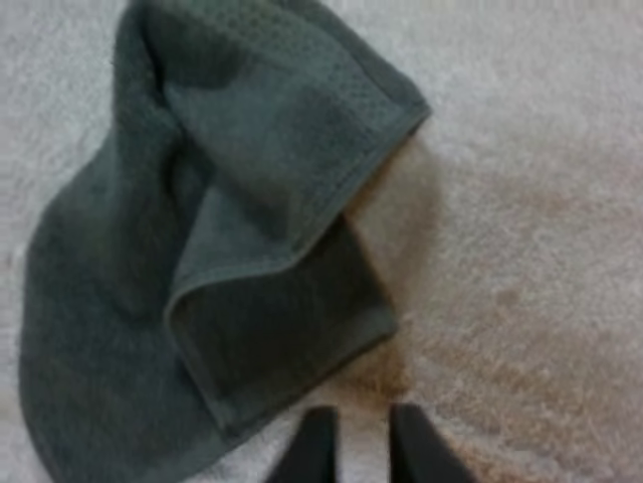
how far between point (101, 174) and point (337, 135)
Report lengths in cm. about 11.9 cm
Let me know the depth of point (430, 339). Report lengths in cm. about 29.8 cm
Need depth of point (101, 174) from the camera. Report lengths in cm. about 30.5 cm
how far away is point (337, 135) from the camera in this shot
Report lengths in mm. about 282 mm
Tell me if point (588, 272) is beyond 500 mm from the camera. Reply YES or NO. NO
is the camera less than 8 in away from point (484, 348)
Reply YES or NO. NO
